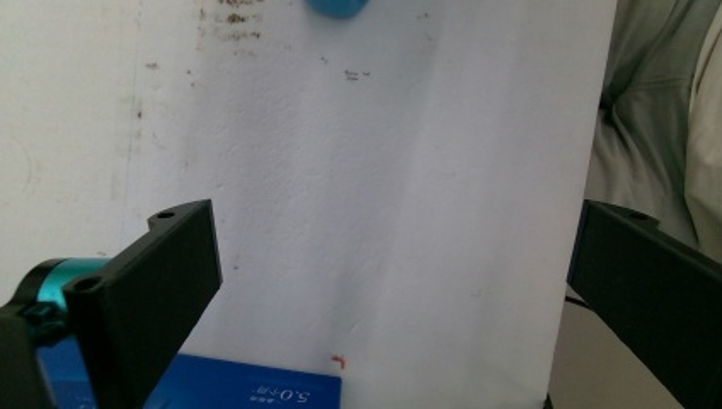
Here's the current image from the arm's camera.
Distance of the surface at (140, 26) from the lens? (Unit: inches) Answer: 9.1
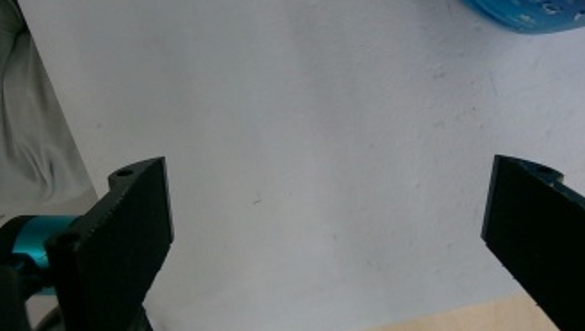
Distance of the surface at (162, 41) from the lens? (Unit: inches) Answer: 8.9
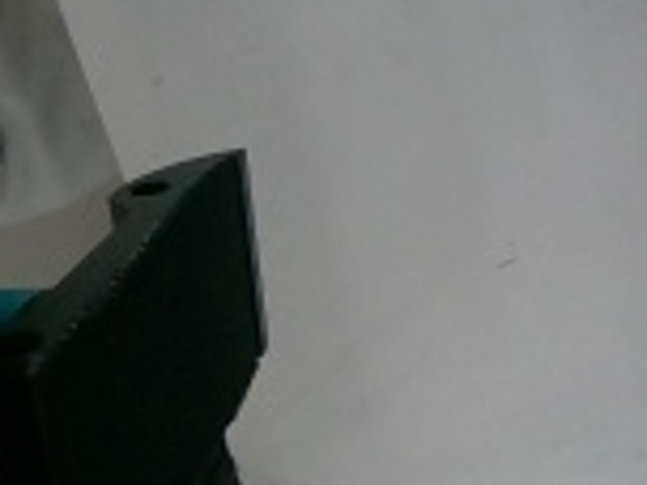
Distance of the surface at (551, 74) from the lens? (Unit: inches) Answer: 9.3
